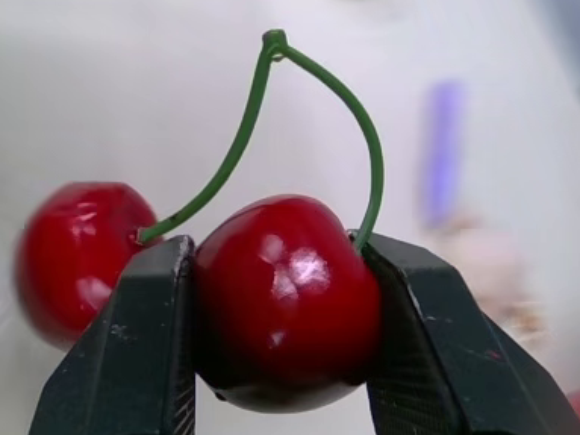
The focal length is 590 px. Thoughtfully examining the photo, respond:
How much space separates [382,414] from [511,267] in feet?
1.01

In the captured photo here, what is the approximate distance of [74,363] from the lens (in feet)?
0.21

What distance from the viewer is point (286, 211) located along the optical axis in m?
0.09

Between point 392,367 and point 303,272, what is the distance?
0.055ft

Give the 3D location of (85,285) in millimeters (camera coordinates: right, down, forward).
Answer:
(-32, 10, 89)

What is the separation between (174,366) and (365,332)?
0.091 ft

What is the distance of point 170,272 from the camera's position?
78mm

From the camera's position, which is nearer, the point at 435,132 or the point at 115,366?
the point at 115,366

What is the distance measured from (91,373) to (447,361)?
38 millimetres

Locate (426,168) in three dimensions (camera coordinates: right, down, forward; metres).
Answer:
(0.087, -0.032, 0.397)

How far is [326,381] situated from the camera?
7.9 centimetres

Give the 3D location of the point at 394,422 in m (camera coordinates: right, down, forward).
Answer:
(0.013, 0.026, 0.079)

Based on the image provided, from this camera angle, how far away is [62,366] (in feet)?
0.21

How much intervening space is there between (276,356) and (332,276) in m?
0.01

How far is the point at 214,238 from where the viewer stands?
8.8cm

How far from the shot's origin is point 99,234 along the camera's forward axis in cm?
9.6

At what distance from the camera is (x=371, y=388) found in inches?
3.53

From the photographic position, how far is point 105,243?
3.72 inches

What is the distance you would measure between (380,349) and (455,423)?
2.2 cm
